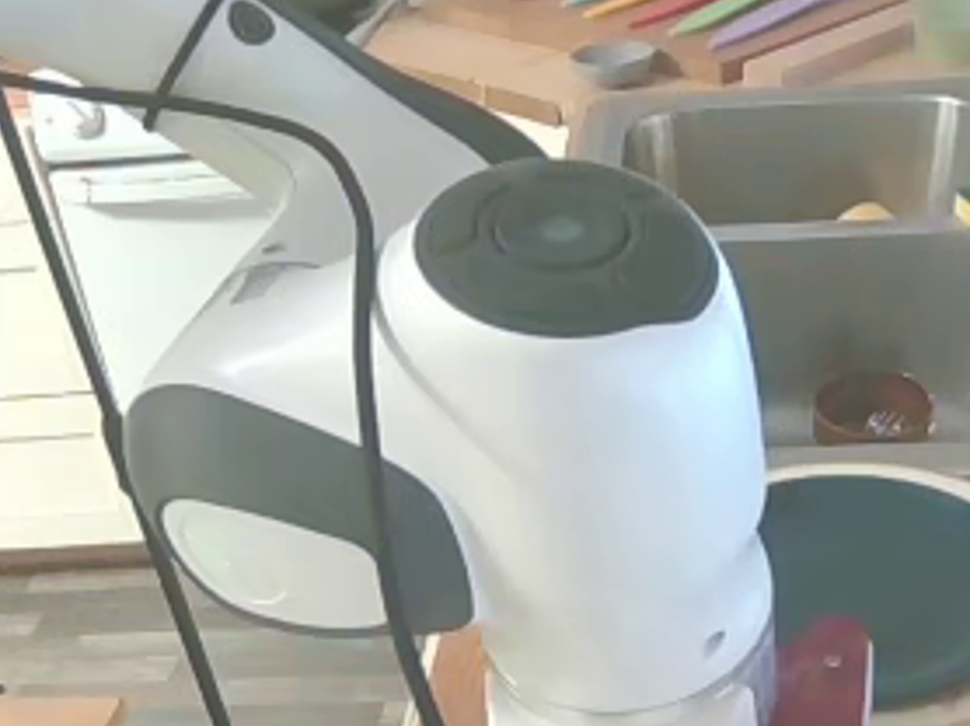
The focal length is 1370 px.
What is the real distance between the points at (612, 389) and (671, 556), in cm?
5.4
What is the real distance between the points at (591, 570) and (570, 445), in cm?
3.9
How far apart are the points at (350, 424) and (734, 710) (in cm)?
13.7
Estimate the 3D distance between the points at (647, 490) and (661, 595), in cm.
3.7
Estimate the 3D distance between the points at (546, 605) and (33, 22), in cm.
23.4
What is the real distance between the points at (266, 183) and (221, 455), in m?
0.135
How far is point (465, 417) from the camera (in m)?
0.323
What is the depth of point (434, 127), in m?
0.428
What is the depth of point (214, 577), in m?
0.381
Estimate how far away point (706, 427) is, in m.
0.323
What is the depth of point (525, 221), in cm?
32.2
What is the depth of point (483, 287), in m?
0.308
